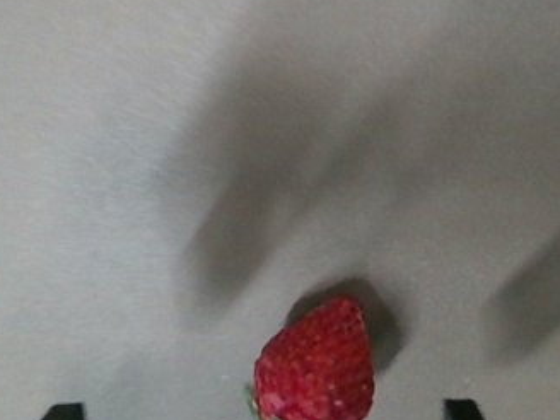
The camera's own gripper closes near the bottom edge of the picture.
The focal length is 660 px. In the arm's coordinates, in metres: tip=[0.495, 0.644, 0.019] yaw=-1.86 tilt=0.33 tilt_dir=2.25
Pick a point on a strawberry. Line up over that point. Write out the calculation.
Strawberry: at (309, 396)
Going straight down, the gripper lands at: (264, 413)
Error right in the image ≈ 0.012 m
Error up in the image ≈ 0.010 m
Image right, in the arm's axes = (cos(yaw), sin(yaw)) = (cos(-1.86), sin(-1.86)) = (-0.285, -0.958)
Image up, in the arm's axes = (-sin(yaw), cos(yaw)) = (0.958, -0.285)
Move = error right · image right + error up · image up = 0.012 · (-0.285, -0.958) + 0.010 · (0.958, -0.285) = (0.006, -0.014) m
Target = tip + move = (0.495, 0.644) + (0.006, -0.014) = (0.501, 0.630) m
Length of the move = √(0.006² + (-0.014)²) = 0.015 m
Lined up already (within 0.02 m)? 0.015 < 0.02, so yes
